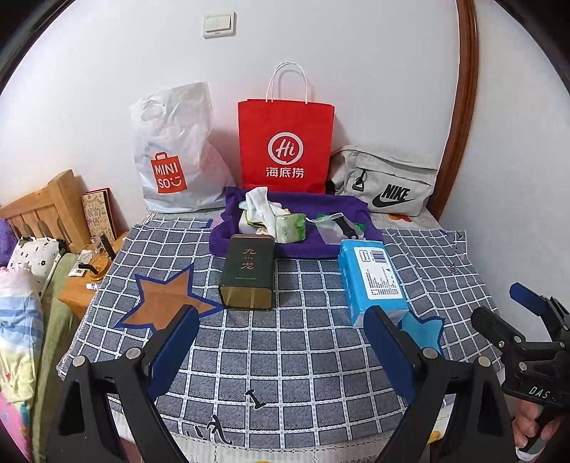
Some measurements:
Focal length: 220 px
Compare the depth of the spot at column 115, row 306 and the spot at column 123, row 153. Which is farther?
Of the two, the spot at column 115, row 306 and the spot at column 123, row 153, the farther is the spot at column 123, row 153.
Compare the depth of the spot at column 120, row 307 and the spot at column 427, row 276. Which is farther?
Of the two, the spot at column 120, row 307 and the spot at column 427, row 276, the farther is the spot at column 427, row 276.
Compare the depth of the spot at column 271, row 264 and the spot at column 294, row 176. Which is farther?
Of the two, the spot at column 271, row 264 and the spot at column 294, row 176, the farther is the spot at column 294, row 176.
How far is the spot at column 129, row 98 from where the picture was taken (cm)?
The camera sees the spot at column 129, row 98 at a depth of 43.7 centimeters.
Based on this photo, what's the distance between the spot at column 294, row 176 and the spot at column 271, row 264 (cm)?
The Euclidean distance from the spot at column 294, row 176 to the spot at column 271, row 264 measures 29.7 centimeters.
